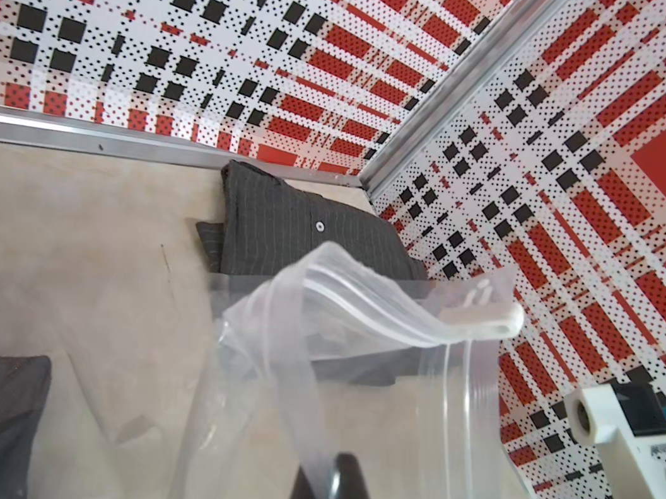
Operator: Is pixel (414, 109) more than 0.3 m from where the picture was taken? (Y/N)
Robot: Y
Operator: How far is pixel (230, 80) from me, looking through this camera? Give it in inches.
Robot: approximately 19.1 in
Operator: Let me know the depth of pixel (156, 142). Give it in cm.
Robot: approximately 46.6 cm
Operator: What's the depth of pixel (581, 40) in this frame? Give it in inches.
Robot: approximately 21.3 in
